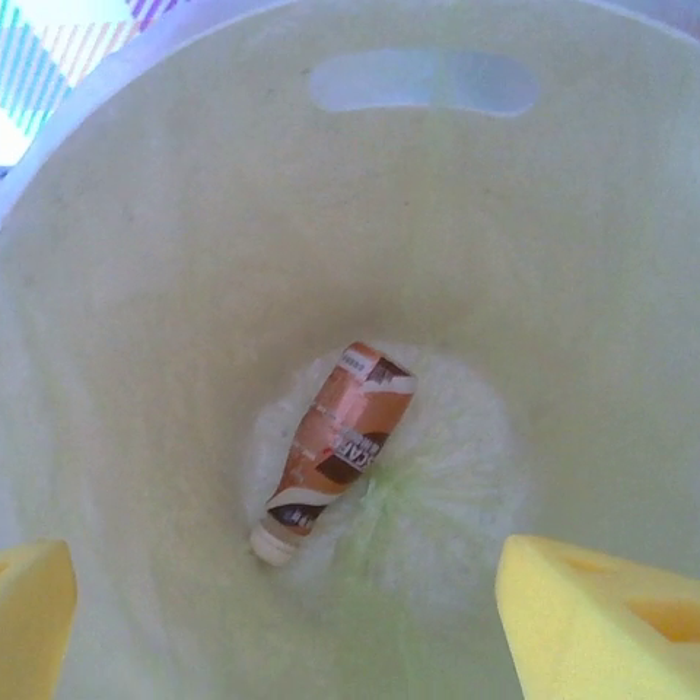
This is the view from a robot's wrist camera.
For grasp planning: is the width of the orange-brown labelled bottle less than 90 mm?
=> yes
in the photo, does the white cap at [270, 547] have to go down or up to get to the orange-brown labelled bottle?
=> up
